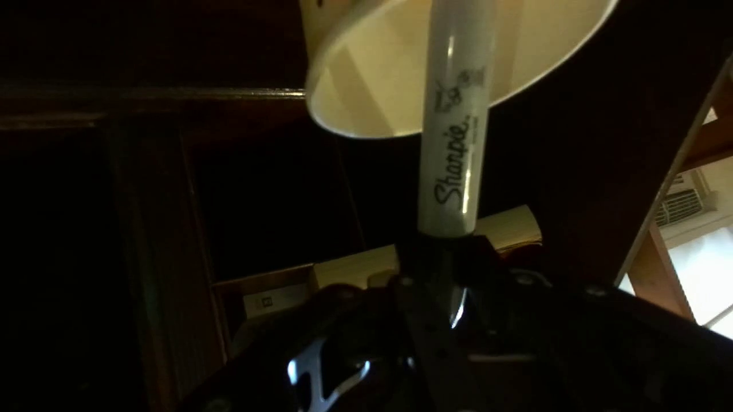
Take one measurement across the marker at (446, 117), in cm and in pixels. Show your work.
Actual size ≈ 2.1 cm
Endpoints: (423, 116), (488, 120)
Size in pixels = √((488 - 423)² + (120 - 116)²) = 65 px
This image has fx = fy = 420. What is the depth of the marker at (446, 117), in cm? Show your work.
Distance from the camera = focal length · actual size / size in pixels = 420 · 2.1 / 65 = 13.6 cm
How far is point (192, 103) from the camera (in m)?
0.30
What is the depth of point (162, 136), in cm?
30.4
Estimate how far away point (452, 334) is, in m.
0.10
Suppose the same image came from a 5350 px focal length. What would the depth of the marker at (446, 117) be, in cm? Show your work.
Distance from the camera = focal length · actual size / size in pixels = 5350 · 2.1 / 65 = 172.8 cm
